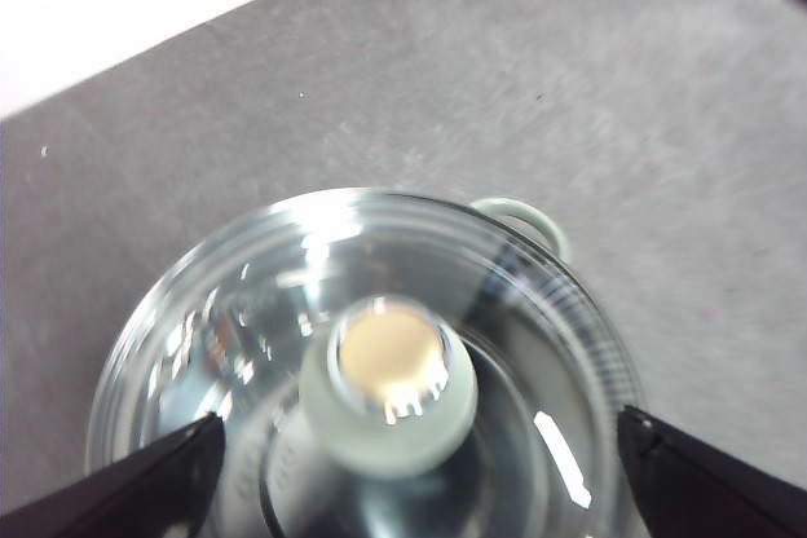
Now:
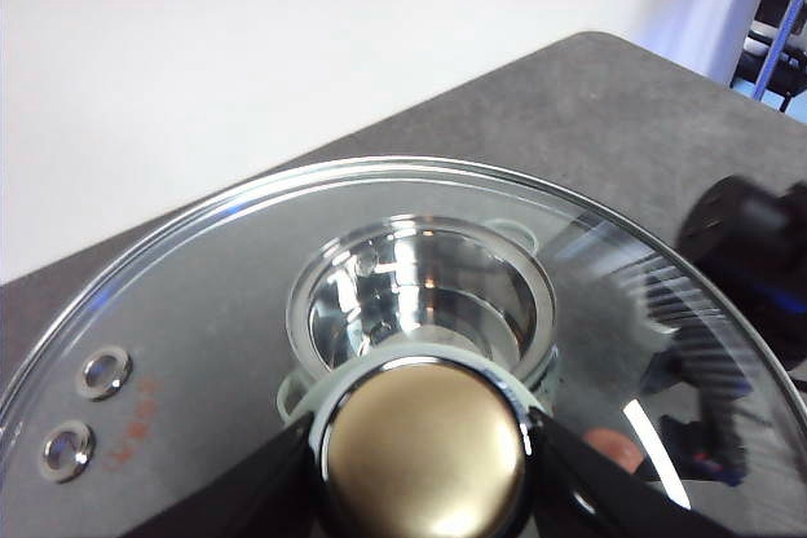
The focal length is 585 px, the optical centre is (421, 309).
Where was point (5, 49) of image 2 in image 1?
out of view
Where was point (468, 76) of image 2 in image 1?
out of view
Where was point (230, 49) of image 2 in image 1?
out of view
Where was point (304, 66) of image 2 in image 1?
out of view
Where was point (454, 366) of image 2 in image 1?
moved
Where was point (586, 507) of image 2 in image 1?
on the gripper
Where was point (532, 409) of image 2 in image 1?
moved
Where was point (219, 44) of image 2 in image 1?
out of view
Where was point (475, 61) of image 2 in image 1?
out of view
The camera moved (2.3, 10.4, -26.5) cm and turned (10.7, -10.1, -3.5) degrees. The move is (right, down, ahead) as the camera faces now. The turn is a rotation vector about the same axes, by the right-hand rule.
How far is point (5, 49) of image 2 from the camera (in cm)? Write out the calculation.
Same point in image 1: out of view, so can't triangulate
Depth by eye ≈ 58.9 cm
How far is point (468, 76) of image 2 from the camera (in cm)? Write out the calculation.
Same point in image 1: out of view, so can't triangulate
Depth by eye ≈ 103.2 cm
